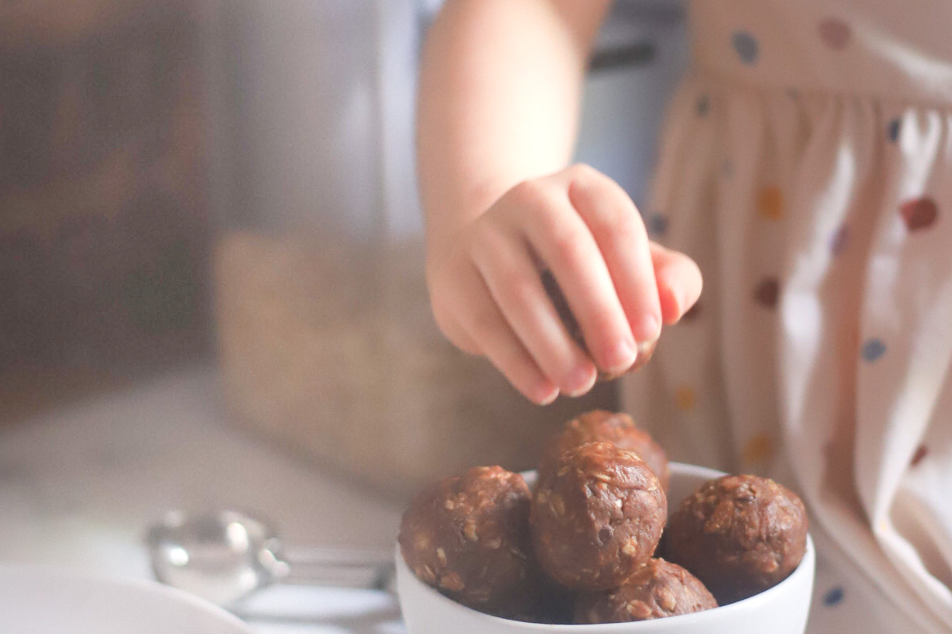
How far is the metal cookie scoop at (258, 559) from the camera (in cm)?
59.0
